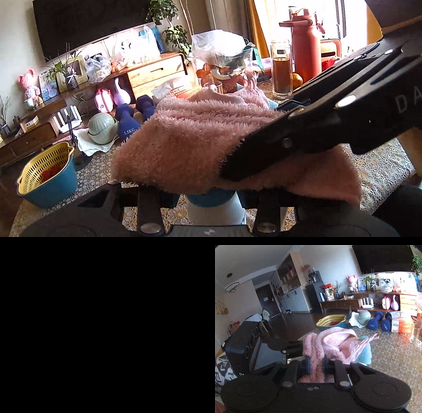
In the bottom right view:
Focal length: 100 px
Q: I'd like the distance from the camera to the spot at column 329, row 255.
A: Around 1869 mm.
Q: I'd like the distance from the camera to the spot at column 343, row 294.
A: Around 1861 mm.
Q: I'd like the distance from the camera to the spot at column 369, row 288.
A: Around 1616 mm.
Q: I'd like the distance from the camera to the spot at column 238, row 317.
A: Around 2752 mm.
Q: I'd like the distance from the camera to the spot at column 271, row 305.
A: Around 4657 mm.
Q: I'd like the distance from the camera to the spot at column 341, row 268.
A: Around 1891 mm.
